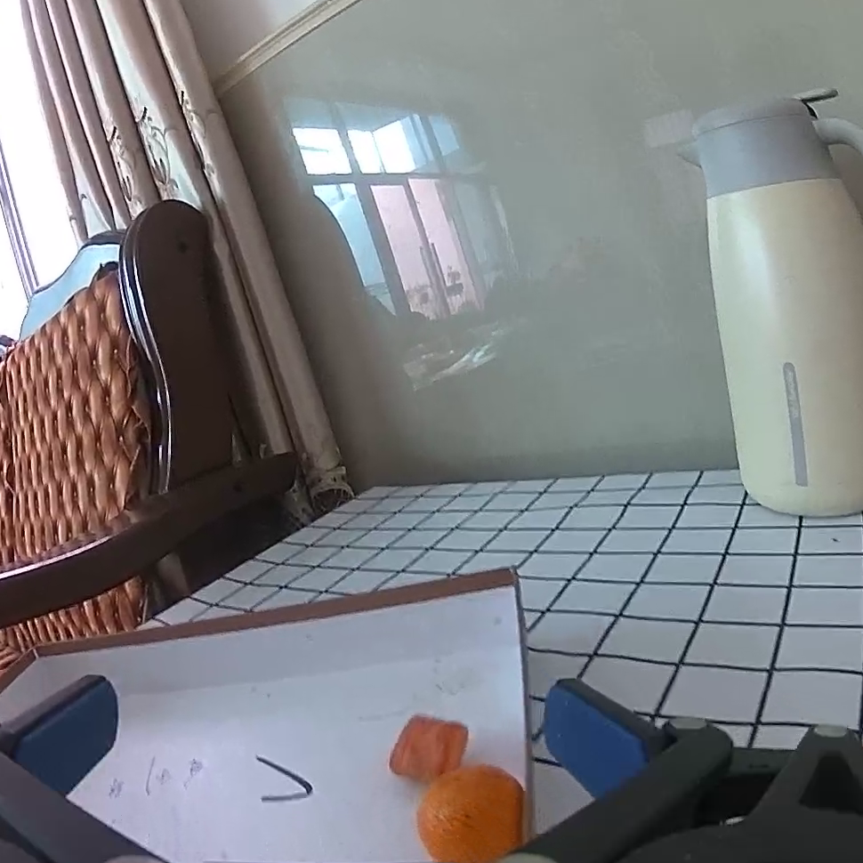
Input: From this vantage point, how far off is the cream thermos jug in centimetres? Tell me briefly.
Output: 31.6 centimetres.
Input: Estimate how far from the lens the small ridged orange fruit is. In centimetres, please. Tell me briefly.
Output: It's 25.4 centimetres away.
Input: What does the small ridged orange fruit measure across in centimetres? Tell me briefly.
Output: Best guess: 2.9 centimetres.
